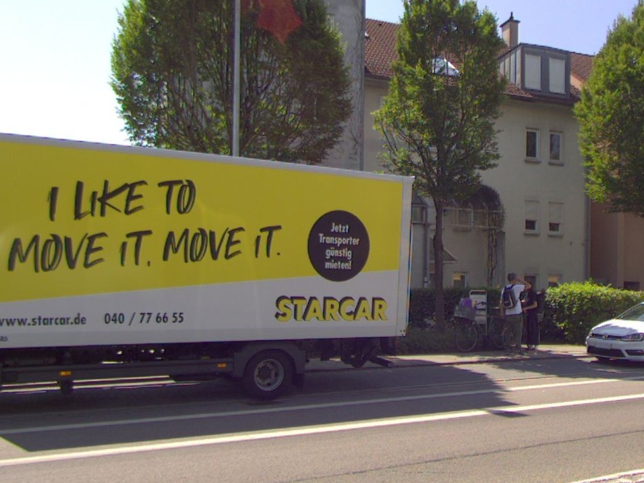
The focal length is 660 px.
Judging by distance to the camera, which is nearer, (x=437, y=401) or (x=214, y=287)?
(x=437, y=401)

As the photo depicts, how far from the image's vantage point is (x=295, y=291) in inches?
398

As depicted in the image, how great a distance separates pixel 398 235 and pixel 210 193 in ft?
10.2

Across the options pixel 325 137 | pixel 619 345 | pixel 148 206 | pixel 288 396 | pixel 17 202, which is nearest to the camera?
pixel 17 202

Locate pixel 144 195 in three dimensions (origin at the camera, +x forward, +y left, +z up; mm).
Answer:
(9226, 2333, 581)

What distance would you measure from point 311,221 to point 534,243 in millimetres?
17739

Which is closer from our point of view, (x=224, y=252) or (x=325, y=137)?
(x=224, y=252)

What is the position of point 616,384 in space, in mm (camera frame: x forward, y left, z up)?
(10299, -4799, -2241)

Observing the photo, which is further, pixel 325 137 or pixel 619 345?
pixel 325 137

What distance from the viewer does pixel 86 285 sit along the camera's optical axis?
8.99 meters

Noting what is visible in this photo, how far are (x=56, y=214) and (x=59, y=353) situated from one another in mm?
1756

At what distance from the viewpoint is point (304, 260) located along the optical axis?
10219mm

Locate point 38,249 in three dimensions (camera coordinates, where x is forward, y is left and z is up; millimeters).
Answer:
(8736, 3502, -119)

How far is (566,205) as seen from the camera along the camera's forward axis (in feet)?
86.1

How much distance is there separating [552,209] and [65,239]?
2137 centimetres

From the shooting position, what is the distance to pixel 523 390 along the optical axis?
392 inches

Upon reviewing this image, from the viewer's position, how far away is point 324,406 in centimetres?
869

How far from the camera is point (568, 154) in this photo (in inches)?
1041

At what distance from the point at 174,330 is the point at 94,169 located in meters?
2.28

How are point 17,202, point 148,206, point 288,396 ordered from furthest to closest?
1. point 288,396
2. point 148,206
3. point 17,202

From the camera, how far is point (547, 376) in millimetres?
11574

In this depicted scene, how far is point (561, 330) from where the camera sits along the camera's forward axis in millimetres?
19713

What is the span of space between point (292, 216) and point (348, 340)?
2506 millimetres
